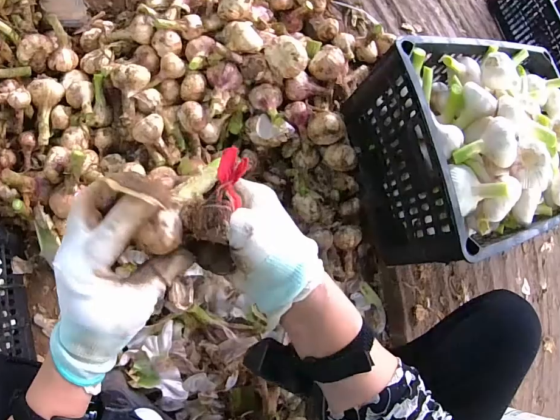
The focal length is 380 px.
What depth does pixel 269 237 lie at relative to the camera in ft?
0.826

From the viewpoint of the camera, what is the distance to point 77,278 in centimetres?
21.0

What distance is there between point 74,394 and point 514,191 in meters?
0.520

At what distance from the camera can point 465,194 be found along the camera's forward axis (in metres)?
0.435

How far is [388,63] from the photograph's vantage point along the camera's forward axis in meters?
0.481

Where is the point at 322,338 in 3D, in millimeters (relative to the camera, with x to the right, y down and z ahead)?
(36, 95, 272)

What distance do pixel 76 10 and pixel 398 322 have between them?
33.24 inches

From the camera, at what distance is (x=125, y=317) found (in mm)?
225

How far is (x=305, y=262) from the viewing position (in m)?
0.262

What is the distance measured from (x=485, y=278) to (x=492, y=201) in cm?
31.9

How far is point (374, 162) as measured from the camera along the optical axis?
2.006 ft

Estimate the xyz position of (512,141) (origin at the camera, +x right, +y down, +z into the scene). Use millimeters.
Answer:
(301, -87, 399)

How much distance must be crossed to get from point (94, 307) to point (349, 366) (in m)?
0.195

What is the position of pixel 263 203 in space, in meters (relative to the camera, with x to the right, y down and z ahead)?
(-0.012, -0.004, 0.280)

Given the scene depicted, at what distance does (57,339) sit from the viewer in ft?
0.727

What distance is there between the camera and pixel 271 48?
0.558 m
